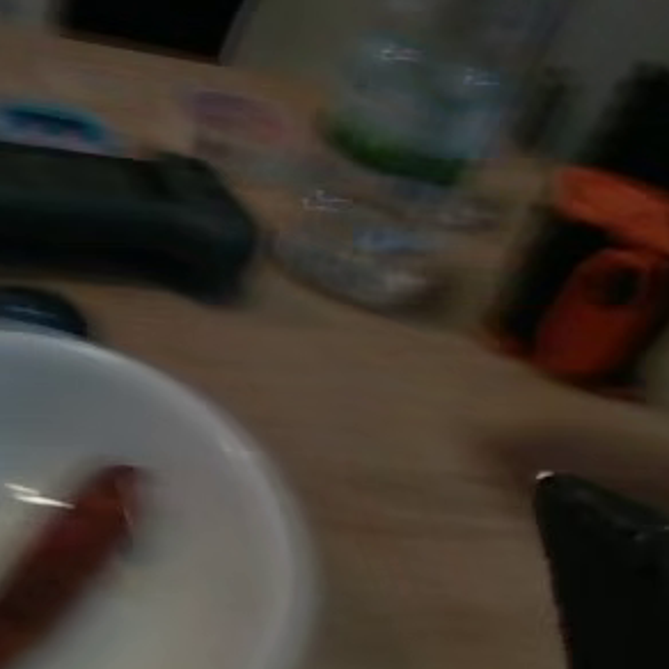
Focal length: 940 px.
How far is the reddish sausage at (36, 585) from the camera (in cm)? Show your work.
Real span ~ 2.0 cm
Endpoints: (13, 565), (68, 613)
Apparent span = sqrt((68 - 13)**2 + (613 - 565)**2) = 73 px
Distance = focal length * real span / apparent span = 940 * 2.0 / 73 = 25.8 cm
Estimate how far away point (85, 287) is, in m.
0.406
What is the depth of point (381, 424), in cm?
38.5
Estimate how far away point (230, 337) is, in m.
0.404
